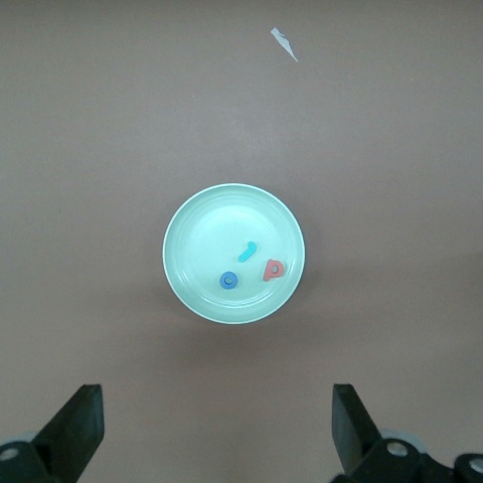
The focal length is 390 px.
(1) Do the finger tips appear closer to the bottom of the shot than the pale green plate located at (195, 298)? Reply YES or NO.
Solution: YES
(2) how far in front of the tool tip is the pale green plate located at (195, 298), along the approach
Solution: approximately 39.2 centimeters
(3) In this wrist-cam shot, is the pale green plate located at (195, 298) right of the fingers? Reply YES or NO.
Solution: NO
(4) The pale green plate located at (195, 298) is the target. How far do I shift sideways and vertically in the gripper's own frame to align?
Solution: left: 5.9 centimeters, down: 4.7 centimeters
